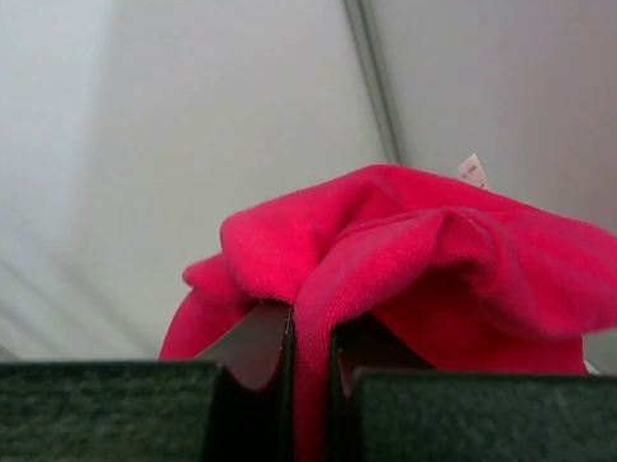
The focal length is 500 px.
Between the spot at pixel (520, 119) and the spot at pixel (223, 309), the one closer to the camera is the spot at pixel (223, 309).
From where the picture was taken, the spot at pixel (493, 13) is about 17.9 in away.
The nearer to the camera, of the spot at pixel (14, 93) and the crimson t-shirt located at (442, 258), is the crimson t-shirt located at (442, 258).
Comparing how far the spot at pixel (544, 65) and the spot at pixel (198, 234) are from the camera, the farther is the spot at pixel (198, 234).
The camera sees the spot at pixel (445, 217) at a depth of 4.4 in.
